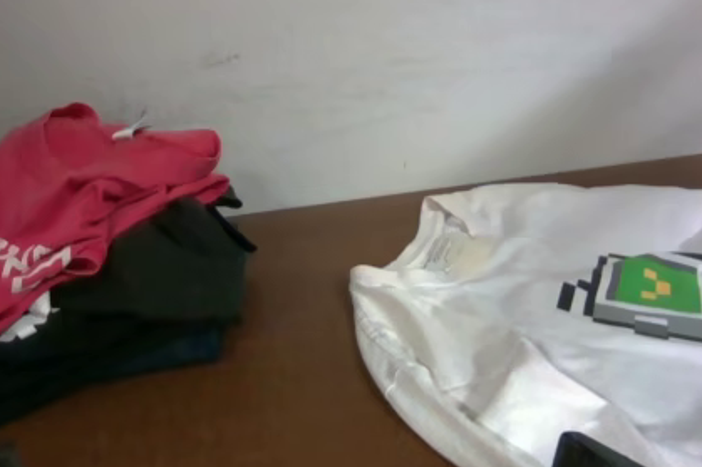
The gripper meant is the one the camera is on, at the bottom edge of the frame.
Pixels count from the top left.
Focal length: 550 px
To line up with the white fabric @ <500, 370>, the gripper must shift right.
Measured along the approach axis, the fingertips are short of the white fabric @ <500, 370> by 0.20 m.
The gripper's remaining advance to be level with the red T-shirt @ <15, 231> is 0.29 m.
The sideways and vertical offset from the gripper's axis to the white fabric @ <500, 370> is 0.13 m to the right and 0.13 m down.
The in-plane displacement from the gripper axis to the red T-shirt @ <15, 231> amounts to 0.20 m to the left and 0.07 m down.
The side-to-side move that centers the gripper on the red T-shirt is 0.20 m to the left.
